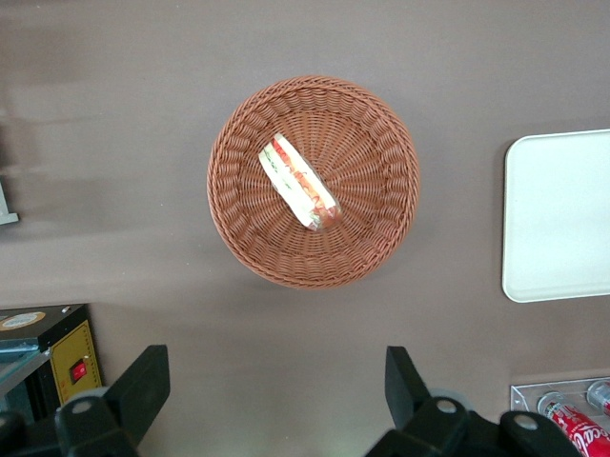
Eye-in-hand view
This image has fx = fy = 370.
TCP lateral offset to the basket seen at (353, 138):
3.2 in right
end effector to the basket axial:
15.7 in
